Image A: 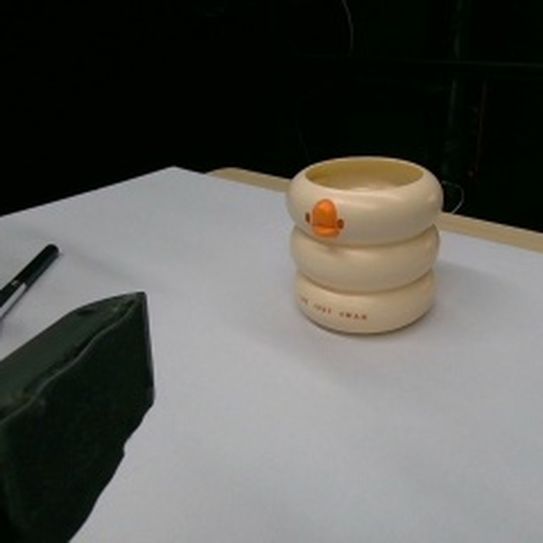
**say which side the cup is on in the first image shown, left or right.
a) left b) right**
b)

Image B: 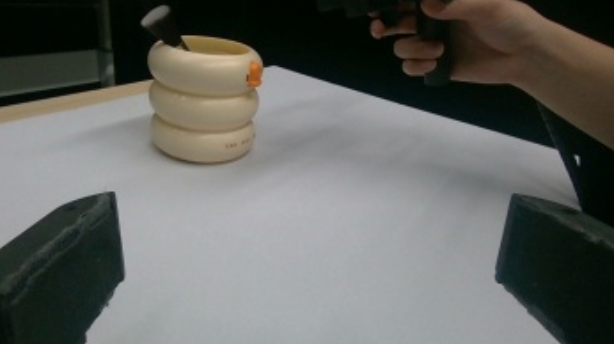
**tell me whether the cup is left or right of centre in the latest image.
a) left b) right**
a)

